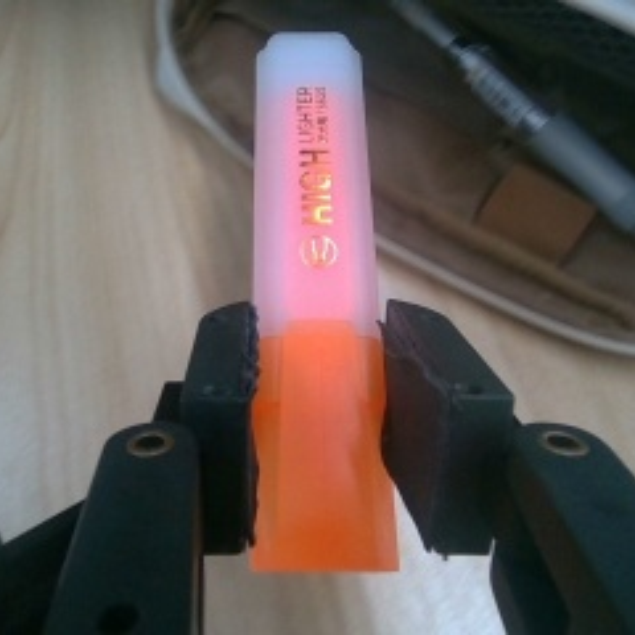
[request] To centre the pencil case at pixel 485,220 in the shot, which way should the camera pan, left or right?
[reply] right
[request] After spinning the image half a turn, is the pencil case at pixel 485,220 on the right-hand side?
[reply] no
